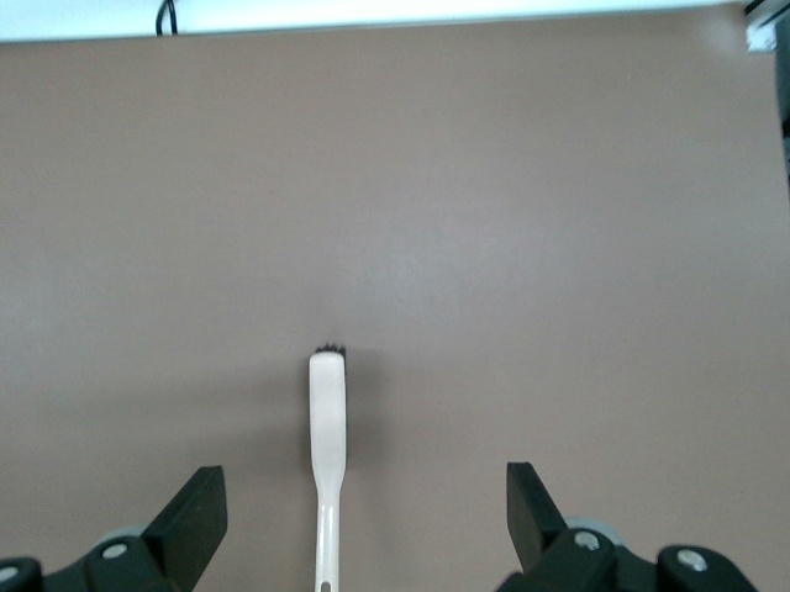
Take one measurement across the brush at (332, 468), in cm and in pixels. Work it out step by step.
Physical span ~ 3.5 cm
Edges: (312, 468), (345, 468)
Span in pixels = 345 - 312 = 33 px
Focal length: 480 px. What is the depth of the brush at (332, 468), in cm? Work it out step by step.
Depth = focal length * physical span / span in pixels = 480 * 3.5 / 33 = 50.9 cm
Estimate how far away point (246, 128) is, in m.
0.563
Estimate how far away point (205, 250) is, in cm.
55.9
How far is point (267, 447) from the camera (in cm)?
55.9
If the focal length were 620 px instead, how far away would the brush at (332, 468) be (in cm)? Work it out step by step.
Depth = focal length * physical span / span in pixels = 620 * 3.5 / 33 = 65.8 cm
